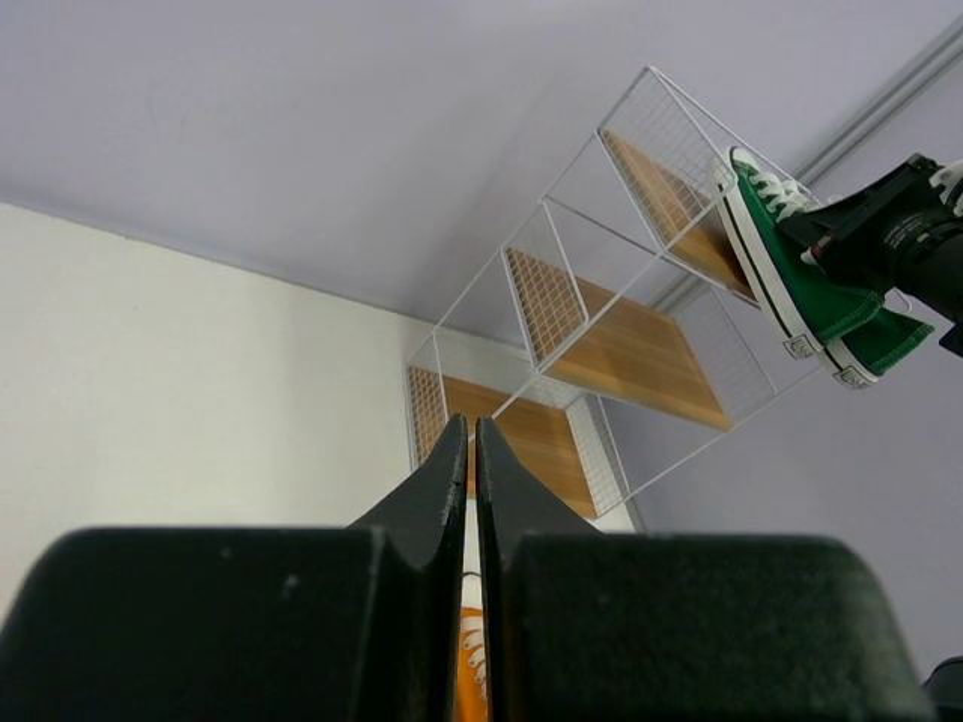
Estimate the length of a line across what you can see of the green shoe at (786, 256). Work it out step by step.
Actual size ≈ 17.8 cm
Endpoints: (721, 164), (842, 334)
Size in the image = sqrt((842 - 721)^2 + (334 - 164)^2) = 209 px
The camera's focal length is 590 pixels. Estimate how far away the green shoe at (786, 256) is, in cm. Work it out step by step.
Depth = focal length * actual size / size in the image = 590 * 17.8 / 209 = 50.2 cm
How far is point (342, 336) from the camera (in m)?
0.796
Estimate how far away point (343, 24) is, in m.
0.582
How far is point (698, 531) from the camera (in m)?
0.929
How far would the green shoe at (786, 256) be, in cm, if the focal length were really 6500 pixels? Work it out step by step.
Depth = focal length * actual size / size in the image = 6500 * 17.8 / 209 = 553.6 cm
